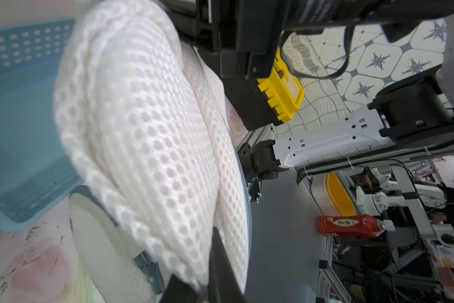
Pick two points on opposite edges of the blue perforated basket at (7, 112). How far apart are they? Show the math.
Actual span ~ 23.8 cm
Endpoints: (3, 28), (14, 231)
Apparent span = sqrt((14 - 3)**2 + (231 - 28)**2) = 203 px
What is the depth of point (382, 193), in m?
1.100
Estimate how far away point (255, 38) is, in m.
0.089
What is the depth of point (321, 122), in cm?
67.2
